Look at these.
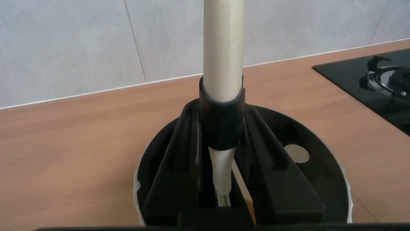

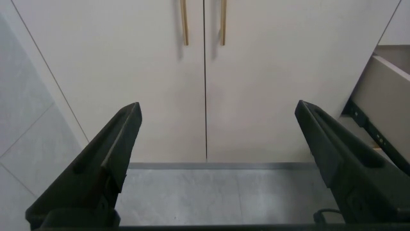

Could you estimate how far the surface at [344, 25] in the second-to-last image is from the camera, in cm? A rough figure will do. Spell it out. seventy-three centimetres
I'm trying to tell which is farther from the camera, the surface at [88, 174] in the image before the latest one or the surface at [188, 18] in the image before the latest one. the surface at [188, 18] in the image before the latest one
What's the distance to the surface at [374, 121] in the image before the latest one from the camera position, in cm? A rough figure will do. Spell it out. forty-eight centimetres
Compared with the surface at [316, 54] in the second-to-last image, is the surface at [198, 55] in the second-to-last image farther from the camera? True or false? false
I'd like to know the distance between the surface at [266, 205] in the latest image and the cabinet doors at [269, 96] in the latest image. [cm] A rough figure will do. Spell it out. forty-three centimetres
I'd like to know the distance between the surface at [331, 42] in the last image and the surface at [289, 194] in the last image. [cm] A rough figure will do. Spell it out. fifty-eight centimetres
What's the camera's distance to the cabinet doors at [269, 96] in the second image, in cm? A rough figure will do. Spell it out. fifty-nine centimetres
